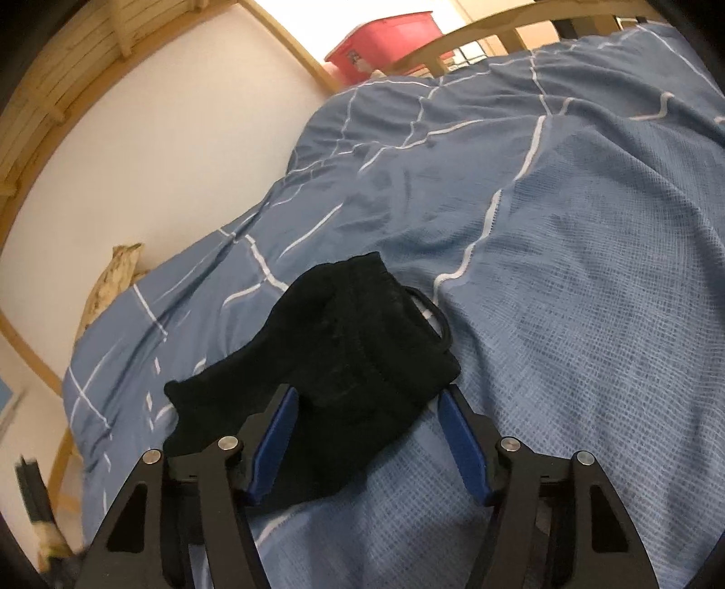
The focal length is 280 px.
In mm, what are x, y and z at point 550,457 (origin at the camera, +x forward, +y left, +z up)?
(65, -58, -46)

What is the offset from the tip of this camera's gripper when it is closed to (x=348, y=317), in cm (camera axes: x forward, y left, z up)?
(2.3, 1.1, 3.4)

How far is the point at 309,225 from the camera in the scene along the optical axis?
41.3cm

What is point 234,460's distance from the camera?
0.228 feet

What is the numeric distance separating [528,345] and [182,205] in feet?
3.767

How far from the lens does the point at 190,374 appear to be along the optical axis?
0.326 m

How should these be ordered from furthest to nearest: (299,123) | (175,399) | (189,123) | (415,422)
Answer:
(299,123)
(189,123)
(175,399)
(415,422)

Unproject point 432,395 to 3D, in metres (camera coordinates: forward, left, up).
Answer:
(0.115, -0.028, -0.036)

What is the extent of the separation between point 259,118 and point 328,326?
1.154 meters

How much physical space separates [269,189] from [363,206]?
0.740m

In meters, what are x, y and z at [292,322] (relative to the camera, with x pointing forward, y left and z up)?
(0.189, 0.051, -0.007)

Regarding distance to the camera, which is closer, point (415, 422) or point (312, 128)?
point (415, 422)

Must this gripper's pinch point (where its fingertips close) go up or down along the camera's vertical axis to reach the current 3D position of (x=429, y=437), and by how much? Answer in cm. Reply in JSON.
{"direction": "down", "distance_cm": 1.9}

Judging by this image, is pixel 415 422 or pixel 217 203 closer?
pixel 415 422

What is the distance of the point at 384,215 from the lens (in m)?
0.285

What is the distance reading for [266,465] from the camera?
0.076 metres

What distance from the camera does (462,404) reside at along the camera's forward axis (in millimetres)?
99

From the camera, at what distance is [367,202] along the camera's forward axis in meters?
0.341

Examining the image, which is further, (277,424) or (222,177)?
(222,177)

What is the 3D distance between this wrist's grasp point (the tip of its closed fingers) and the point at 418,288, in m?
0.085

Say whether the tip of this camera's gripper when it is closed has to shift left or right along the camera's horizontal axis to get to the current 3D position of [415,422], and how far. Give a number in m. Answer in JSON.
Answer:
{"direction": "right", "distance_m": 0.021}

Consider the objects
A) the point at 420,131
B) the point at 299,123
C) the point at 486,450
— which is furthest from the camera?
the point at 299,123

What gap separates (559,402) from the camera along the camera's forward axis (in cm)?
9.1

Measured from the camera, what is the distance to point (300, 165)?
85.9 centimetres

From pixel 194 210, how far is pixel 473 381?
1.116m

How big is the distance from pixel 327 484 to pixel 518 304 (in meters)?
0.135

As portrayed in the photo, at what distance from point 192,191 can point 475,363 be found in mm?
1130
